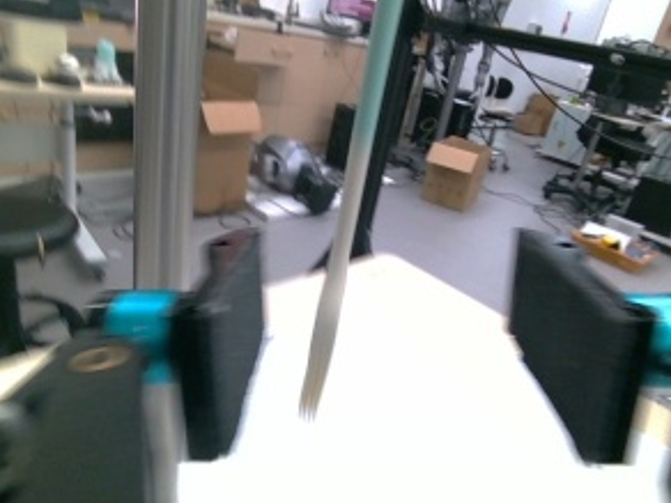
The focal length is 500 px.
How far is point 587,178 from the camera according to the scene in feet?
12.148

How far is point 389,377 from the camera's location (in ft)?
1.647

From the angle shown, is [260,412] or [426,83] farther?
[426,83]

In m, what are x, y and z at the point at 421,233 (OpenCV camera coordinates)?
(0.440, -0.094, 2.542)

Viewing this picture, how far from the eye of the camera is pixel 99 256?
5.545 feet

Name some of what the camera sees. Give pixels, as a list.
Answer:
- spatula [348,198]
- pole [168,129]

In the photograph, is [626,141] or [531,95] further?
[531,95]

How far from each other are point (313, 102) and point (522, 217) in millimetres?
1487

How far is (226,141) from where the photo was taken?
216.0 cm

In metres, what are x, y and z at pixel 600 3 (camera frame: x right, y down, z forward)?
(2.148, -2.009, 3.948)

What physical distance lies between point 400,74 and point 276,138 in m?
1.338

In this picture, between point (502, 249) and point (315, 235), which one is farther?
point (502, 249)

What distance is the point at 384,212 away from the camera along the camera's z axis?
106.88 inches

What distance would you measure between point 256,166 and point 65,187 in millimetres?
972

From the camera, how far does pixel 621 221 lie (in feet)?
9.515

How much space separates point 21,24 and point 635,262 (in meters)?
2.820

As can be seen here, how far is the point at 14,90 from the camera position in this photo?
1227mm

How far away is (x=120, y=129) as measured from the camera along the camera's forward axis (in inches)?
94.39
